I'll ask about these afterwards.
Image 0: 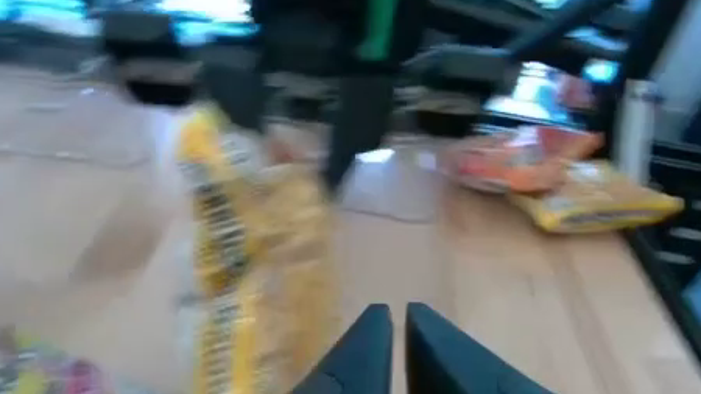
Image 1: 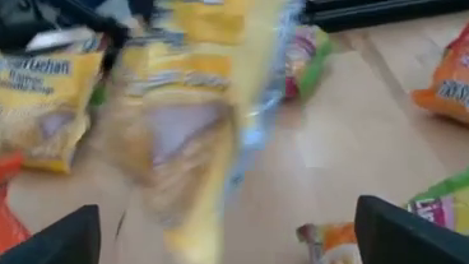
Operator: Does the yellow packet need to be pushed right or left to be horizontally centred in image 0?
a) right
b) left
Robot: b)
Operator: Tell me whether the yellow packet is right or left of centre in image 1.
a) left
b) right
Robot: a)
